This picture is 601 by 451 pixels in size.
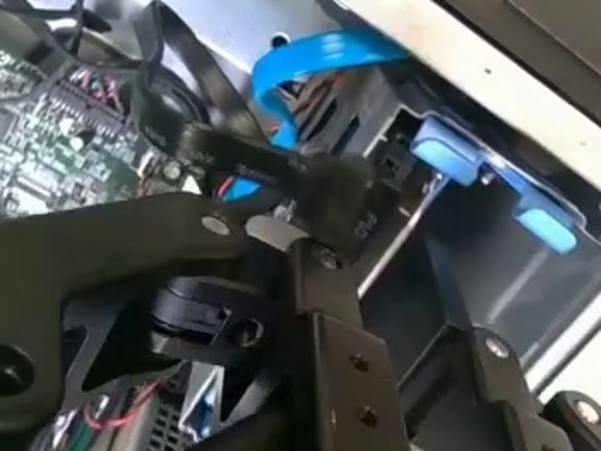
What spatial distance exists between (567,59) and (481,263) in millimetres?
105

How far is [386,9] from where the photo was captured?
0.14 m

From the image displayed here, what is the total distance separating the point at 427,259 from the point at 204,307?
59 mm

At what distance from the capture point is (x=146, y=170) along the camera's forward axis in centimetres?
30.7

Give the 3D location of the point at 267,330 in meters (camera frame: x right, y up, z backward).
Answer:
(-0.005, -0.017, -0.111)

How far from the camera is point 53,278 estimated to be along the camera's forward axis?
8.5 cm

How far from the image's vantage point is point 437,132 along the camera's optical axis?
160mm

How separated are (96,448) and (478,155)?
231mm

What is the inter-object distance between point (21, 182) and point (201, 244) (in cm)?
23.1

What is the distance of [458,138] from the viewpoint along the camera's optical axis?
0.529 ft

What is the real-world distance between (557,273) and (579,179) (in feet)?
0.12

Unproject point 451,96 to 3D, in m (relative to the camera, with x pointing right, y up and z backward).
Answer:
(0.036, 0.031, -0.163)

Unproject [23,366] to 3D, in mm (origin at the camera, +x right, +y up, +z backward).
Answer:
(-29, -15, -73)

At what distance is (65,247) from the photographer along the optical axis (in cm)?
9.1

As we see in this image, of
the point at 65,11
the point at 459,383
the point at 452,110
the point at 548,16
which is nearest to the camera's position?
the point at 459,383

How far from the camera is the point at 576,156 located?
5.85 inches

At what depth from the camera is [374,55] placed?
14.8 centimetres

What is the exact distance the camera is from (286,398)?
9.2 cm

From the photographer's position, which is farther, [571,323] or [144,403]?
[144,403]

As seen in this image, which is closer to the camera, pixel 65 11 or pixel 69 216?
pixel 69 216

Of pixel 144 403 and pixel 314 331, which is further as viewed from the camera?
pixel 144 403

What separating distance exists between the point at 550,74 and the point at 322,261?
0.07m

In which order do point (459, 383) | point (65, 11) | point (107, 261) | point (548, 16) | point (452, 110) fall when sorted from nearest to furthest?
1. point (107, 261)
2. point (459, 383)
3. point (548, 16)
4. point (452, 110)
5. point (65, 11)
